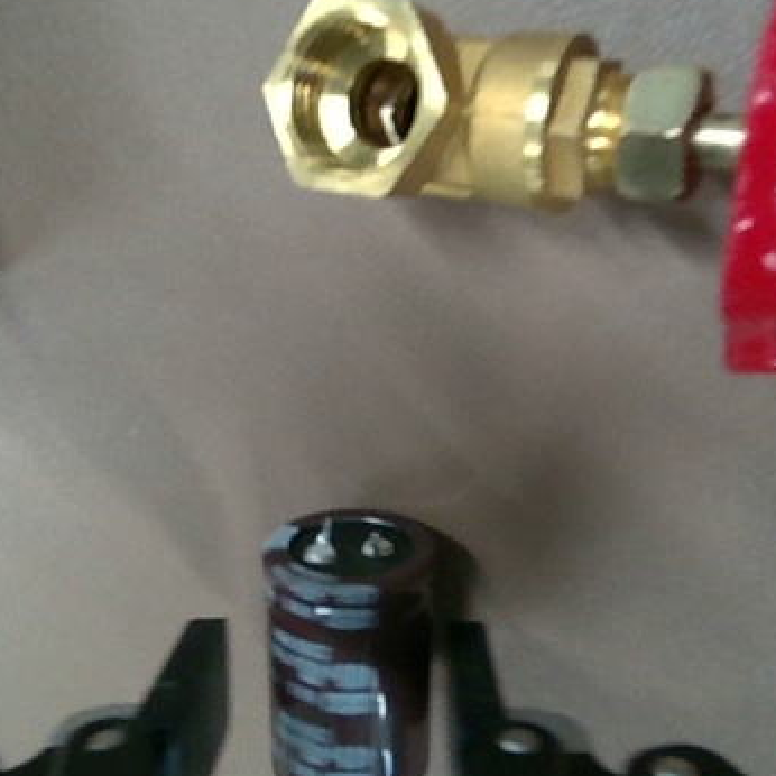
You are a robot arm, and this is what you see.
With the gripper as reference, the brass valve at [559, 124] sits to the right.
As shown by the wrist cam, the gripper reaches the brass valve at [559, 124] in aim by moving up.
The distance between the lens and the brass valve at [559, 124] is 10.4 centimetres.
